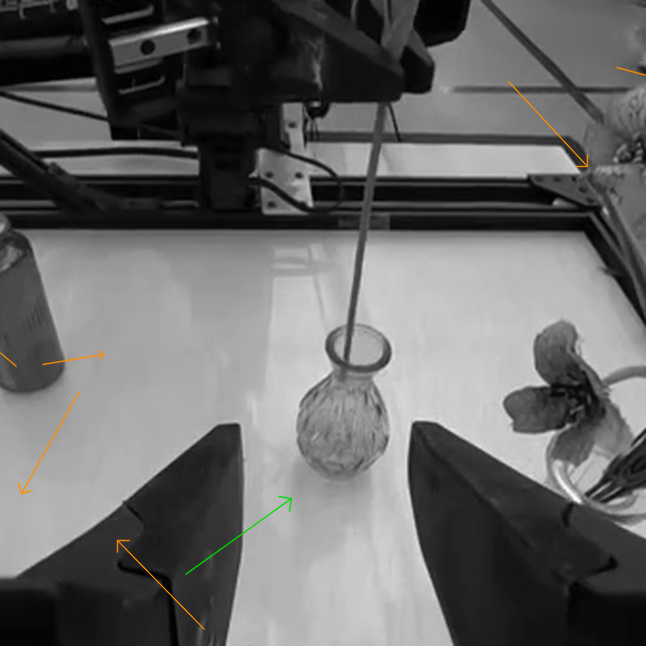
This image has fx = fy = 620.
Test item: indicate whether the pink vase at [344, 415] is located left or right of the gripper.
right
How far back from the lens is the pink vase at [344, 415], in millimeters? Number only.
380
